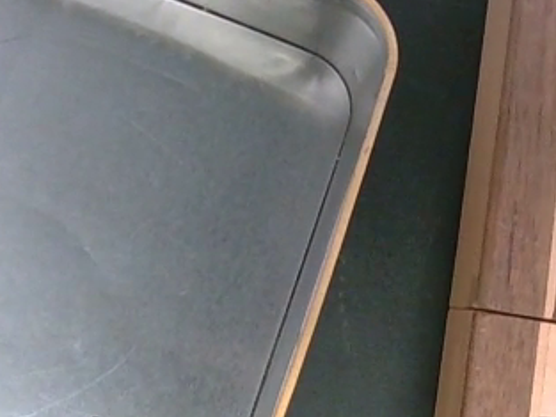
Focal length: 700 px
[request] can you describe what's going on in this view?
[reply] a grey metal thing with a gold-coloured rim takes up the left side, lying on a dark surface. along the right edge there are brown wooden pieces with lighter borders. nothing is being held or moved that i can see.
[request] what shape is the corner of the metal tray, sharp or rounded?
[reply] the tray's corner is rounded.
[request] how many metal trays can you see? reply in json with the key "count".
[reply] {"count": 1}
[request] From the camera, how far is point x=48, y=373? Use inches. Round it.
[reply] 8 inches.
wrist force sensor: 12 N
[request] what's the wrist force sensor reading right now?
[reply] the wrist force sensor reads 12 N.
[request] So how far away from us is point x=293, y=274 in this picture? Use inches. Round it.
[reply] 9 inches.
